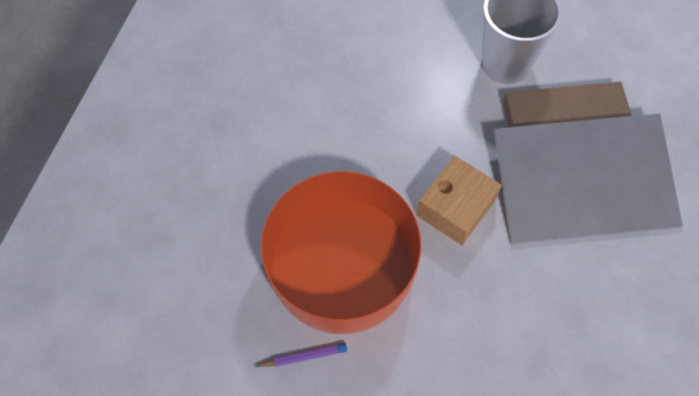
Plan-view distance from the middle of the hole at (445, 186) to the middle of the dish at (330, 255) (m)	0.125
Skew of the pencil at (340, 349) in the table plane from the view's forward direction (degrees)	79
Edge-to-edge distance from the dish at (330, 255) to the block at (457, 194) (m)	0.019
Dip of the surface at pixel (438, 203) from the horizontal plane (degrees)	0
